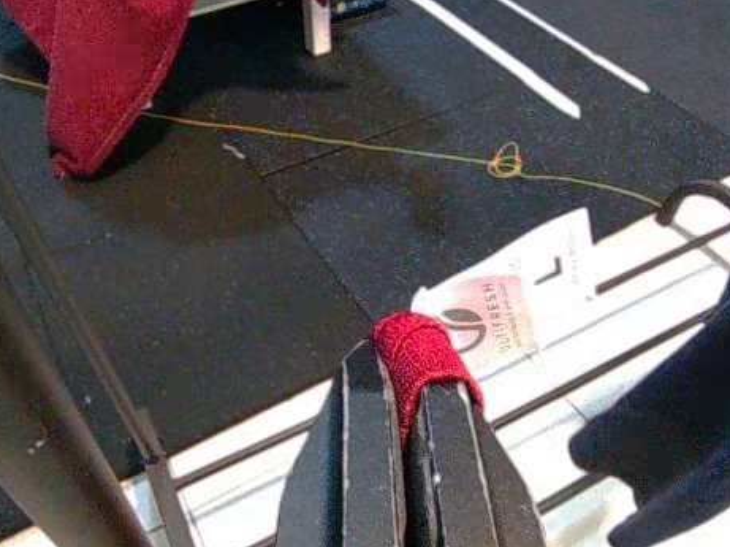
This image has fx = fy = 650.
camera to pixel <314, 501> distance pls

7.4 cm.

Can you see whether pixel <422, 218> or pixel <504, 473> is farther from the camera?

Pixel <422, 218>.

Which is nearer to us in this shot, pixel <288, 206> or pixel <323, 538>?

Pixel <323, 538>.

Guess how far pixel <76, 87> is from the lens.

112.6 cm.

